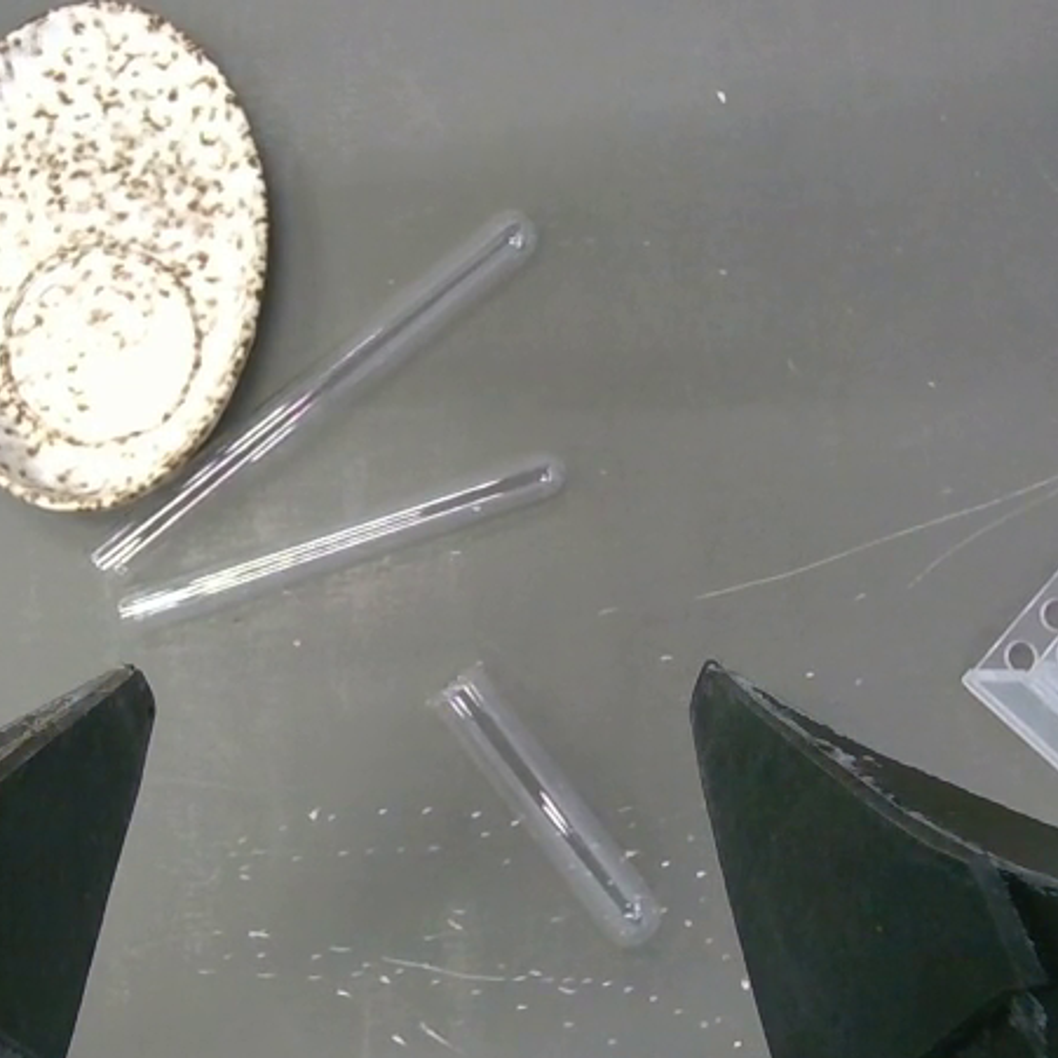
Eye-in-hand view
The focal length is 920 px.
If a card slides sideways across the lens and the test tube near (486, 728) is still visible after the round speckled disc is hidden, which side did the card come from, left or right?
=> left
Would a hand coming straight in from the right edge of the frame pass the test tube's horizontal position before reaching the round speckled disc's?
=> yes
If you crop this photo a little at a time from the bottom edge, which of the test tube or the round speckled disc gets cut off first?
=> the test tube
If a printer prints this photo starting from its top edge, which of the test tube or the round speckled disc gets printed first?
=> the round speckled disc
